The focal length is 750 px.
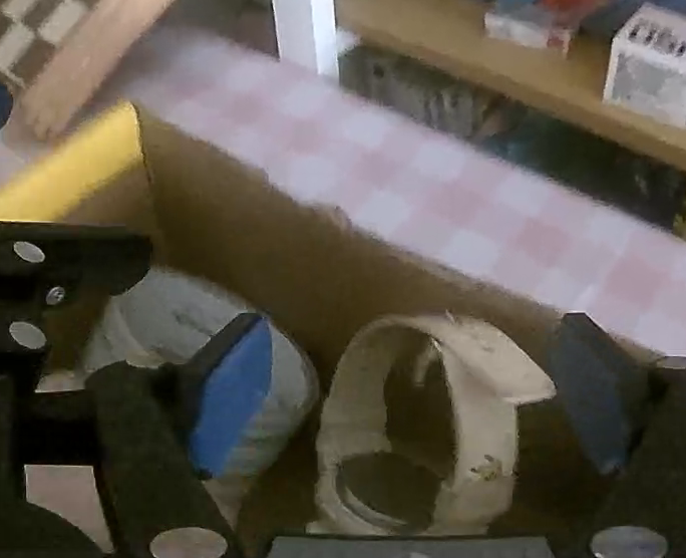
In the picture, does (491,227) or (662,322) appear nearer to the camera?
(662,322)

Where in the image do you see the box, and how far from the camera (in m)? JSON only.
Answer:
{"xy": [272, 225], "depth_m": 0.251}

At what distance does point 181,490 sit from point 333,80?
0.46 m

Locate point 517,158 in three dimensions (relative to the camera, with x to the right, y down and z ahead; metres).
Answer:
(0.114, -0.078, 0.478)

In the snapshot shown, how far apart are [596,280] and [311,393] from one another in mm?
161

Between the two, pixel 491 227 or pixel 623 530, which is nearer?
pixel 623 530

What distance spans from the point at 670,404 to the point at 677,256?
304 millimetres

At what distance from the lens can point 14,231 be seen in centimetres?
14.1

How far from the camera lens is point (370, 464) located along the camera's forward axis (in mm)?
242

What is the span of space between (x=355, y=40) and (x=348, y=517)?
14.04 inches

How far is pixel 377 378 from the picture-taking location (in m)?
0.24

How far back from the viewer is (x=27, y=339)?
0.391 feet

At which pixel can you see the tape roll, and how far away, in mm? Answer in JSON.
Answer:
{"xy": [152, 325], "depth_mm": 242}

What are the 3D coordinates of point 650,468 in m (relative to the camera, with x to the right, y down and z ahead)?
(0.030, 0.020, 0.069)

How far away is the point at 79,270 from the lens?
0.15 meters

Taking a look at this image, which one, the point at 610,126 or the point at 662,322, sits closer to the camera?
the point at 662,322

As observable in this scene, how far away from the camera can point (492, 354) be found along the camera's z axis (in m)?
0.19

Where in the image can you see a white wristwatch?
(421, 415)

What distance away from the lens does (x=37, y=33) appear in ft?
1.42

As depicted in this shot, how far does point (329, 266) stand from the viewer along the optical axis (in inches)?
9.58
